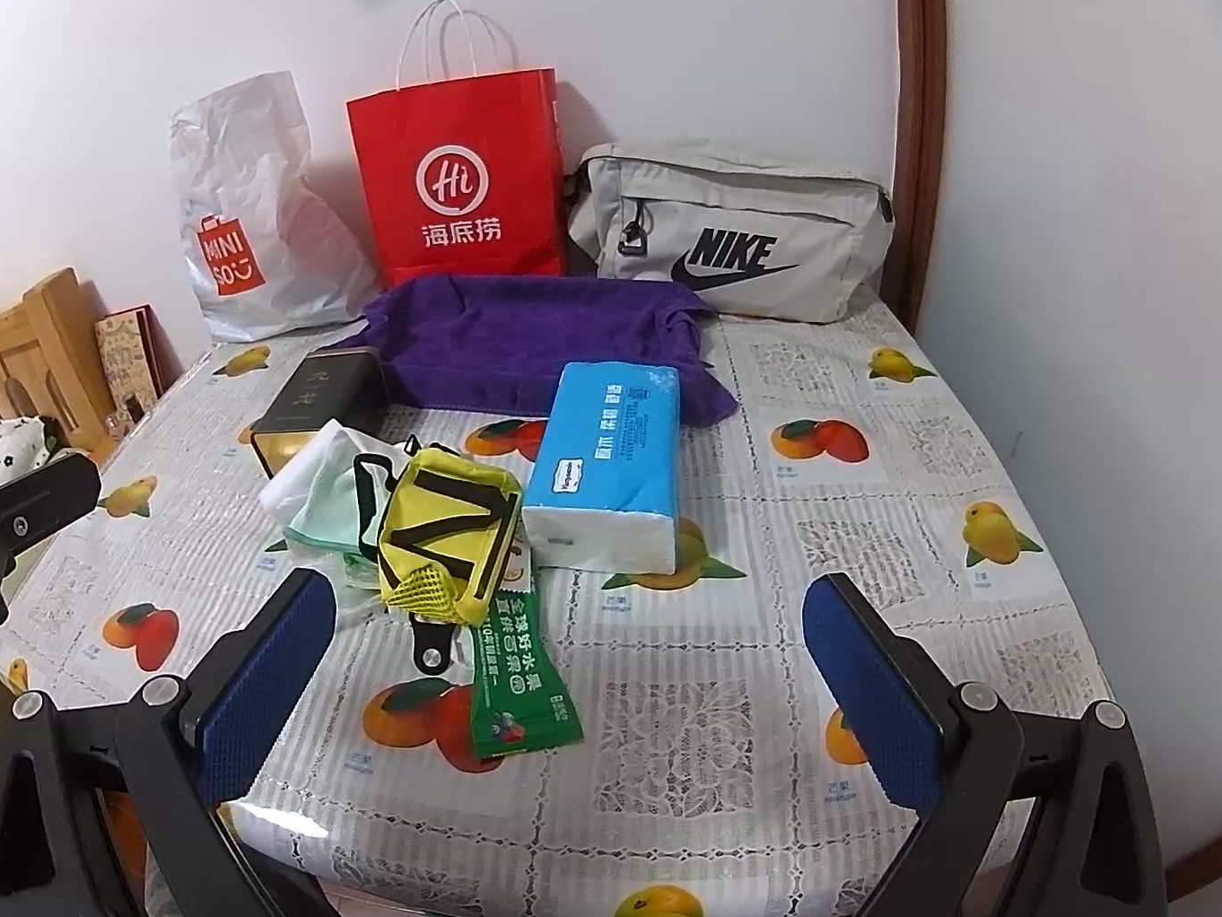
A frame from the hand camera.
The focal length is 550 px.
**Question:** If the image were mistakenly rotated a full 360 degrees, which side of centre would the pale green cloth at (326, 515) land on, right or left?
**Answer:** left

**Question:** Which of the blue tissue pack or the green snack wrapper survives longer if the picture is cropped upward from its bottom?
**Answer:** the blue tissue pack

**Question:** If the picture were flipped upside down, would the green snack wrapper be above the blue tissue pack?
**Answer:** yes

